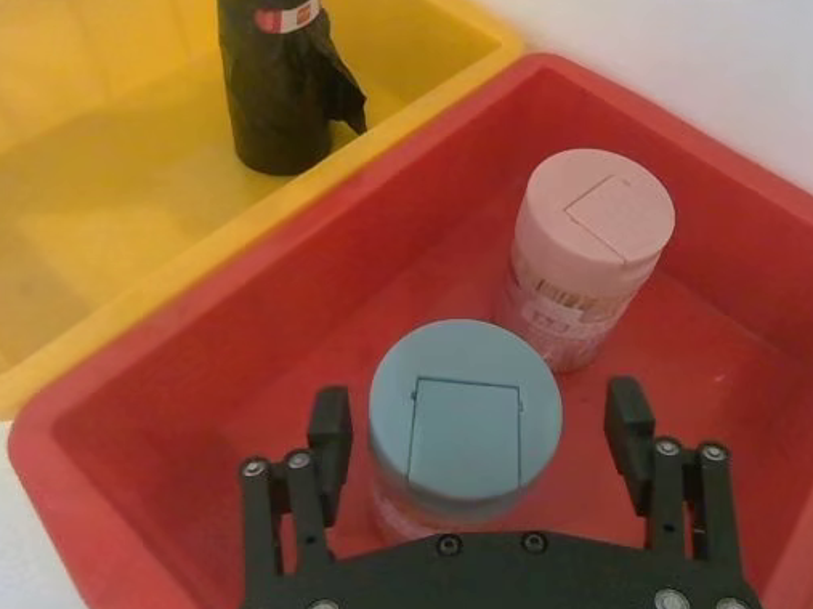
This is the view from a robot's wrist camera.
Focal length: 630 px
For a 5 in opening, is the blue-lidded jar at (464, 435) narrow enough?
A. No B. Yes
B.
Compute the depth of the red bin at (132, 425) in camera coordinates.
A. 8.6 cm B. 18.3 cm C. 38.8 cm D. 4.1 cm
B.
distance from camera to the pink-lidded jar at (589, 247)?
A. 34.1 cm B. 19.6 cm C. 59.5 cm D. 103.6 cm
B.
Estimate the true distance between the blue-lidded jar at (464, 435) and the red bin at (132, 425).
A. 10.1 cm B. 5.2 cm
A.
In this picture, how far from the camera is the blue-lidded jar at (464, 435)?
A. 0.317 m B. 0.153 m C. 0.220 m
B.
